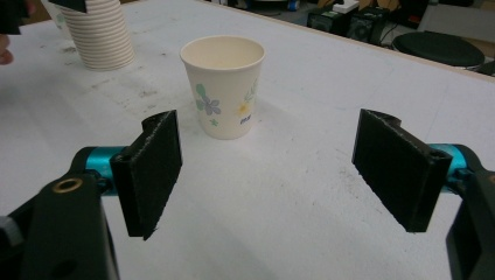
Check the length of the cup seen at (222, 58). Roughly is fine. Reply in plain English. Around 96 millimeters, longest side.
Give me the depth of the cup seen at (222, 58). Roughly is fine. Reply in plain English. 251 millimeters, roughly.
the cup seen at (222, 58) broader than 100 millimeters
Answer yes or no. no
